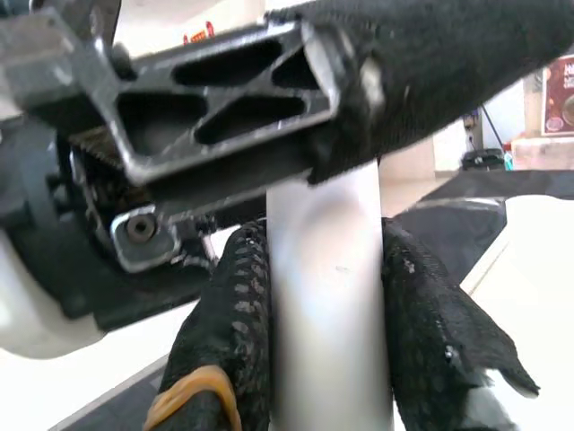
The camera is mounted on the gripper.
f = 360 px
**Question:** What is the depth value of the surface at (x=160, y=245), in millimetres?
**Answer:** Its depth is about 90 millimetres.

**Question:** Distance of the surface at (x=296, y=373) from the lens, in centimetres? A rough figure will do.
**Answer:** 7 centimetres or so.

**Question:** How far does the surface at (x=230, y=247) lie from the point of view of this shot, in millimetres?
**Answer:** Around 78 millimetres.

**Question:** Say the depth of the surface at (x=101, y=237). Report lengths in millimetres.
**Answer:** Depth: 84 millimetres.

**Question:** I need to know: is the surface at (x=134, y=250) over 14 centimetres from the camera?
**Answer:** No

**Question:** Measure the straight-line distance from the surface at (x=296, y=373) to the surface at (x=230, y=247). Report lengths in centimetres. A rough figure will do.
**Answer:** About 3 centimetres apart.

